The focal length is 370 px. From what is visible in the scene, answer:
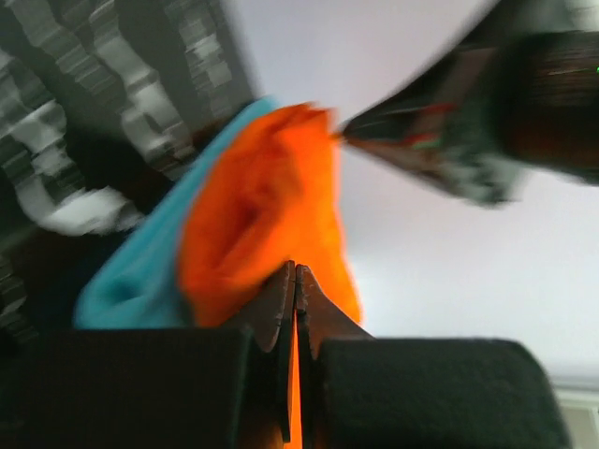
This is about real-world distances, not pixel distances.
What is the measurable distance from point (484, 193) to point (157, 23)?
0.589 feet

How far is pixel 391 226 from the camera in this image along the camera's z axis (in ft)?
1.411

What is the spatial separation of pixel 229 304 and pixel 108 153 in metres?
0.078

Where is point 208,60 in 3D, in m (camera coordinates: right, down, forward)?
(-0.054, -0.098, 0.213)

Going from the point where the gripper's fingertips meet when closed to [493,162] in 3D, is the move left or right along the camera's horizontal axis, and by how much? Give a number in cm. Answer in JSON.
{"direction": "right", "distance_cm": 9.1}

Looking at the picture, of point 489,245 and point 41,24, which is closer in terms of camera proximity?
point 41,24

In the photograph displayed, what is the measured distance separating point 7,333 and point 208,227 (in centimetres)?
6.7

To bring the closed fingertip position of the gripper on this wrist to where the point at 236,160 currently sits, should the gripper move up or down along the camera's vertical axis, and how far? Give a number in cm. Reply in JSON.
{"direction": "up", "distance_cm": 5.3}

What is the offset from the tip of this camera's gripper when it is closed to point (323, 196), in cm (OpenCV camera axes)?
(1.3, -3.5, 3.9)

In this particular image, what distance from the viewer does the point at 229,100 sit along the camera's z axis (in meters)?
0.235

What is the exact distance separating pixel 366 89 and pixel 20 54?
0.270 metres

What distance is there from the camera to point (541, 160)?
0.148 meters

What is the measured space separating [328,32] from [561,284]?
404mm

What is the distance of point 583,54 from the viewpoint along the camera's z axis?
0.433 ft

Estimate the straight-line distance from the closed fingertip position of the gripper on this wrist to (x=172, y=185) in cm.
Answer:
7.6

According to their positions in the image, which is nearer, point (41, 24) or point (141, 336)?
point (141, 336)

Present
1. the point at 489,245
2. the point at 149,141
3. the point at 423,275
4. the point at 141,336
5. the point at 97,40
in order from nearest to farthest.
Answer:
the point at 141,336, the point at 97,40, the point at 149,141, the point at 489,245, the point at 423,275

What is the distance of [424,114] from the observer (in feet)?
0.532

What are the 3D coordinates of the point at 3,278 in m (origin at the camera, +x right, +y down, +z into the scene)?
(-0.084, 0.014, 0.102)

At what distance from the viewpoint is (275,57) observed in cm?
32.1

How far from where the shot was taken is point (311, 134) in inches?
8.00

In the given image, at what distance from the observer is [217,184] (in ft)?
0.534

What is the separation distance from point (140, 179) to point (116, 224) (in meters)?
0.024

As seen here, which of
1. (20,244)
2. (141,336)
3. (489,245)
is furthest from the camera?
(489,245)

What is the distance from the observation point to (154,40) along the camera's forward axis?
0.559 feet

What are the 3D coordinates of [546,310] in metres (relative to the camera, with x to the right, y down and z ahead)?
(0.325, 0.109, 0.478)

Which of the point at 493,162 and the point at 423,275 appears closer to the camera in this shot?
the point at 493,162
